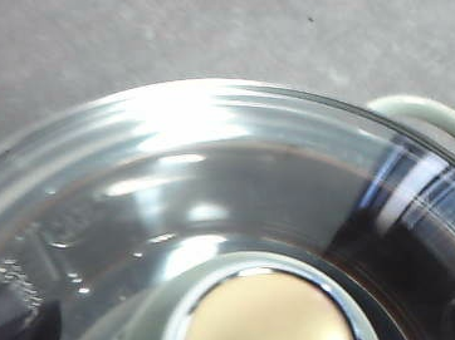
the lid at (147,188) lateral side - Left
the lid at (147,188) depth (from camera) - 0.227 m
